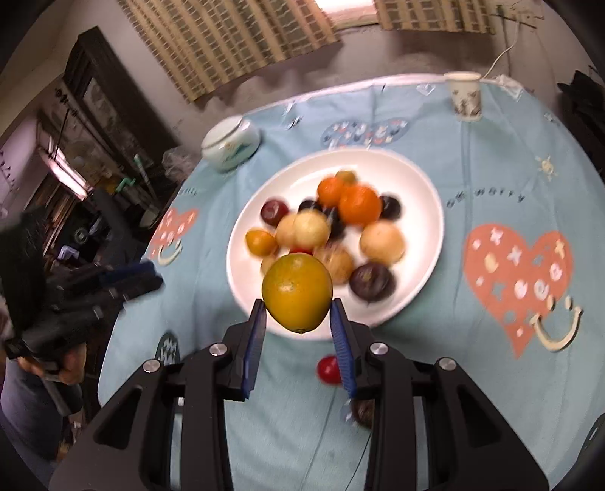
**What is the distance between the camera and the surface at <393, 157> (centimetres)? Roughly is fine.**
Relative to the camera, the surface at <393, 157> sits at a depth of 26 centimetres.

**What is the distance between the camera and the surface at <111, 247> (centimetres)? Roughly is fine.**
Relative to the camera, the surface at <111, 247> sits at a depth of 159 centimetres.

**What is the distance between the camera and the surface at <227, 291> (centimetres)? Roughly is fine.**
Relative to the camera, the surface at <227, 291> sits at a depth of 29 centimetres.

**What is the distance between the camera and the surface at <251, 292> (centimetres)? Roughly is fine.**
Relative to the camera, the surface at <251, 292> sits at a depth of 26 centimetres.

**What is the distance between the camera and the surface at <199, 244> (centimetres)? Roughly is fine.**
Relative to the camera, the surface at <199, 244> sits at a depth of 37 centimetres.

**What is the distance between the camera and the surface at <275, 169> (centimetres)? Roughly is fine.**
Relative to the camera, the surface at <275, 169> sits at a depth of 40 centimetres.

